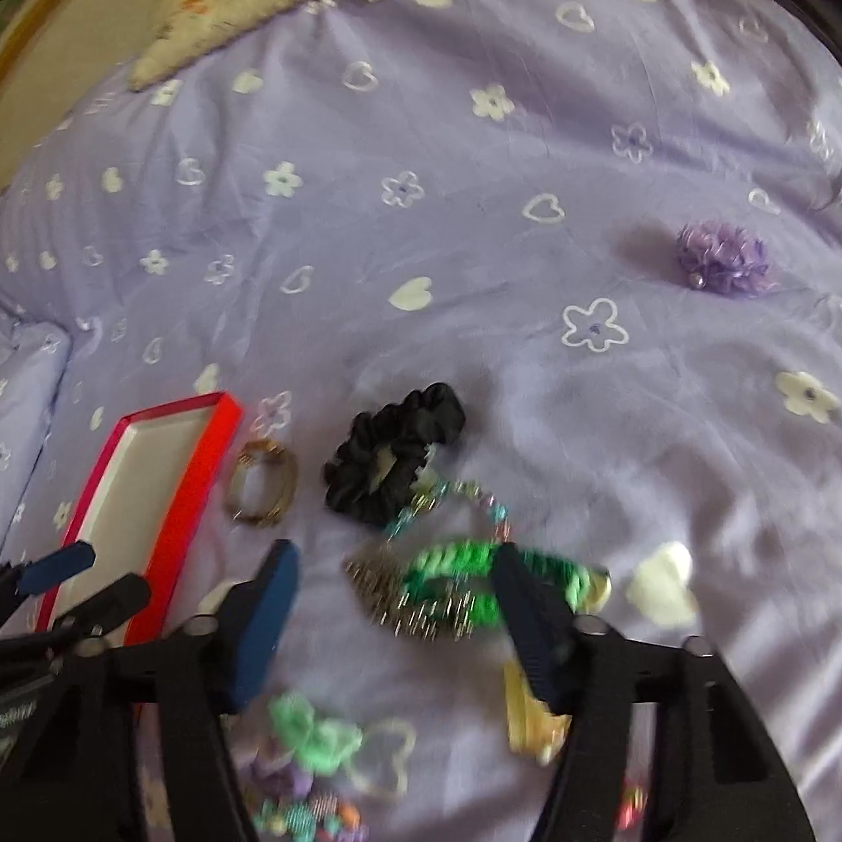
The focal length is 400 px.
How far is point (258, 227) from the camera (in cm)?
40.7
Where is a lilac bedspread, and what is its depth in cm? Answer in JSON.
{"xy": [363, 206], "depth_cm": 36.4}
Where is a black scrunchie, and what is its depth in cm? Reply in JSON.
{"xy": [432, 416], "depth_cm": 20.3}
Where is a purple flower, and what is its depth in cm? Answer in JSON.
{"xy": [708, 247], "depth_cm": 17.5}
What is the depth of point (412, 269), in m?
0.311
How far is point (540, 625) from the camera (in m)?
0.075
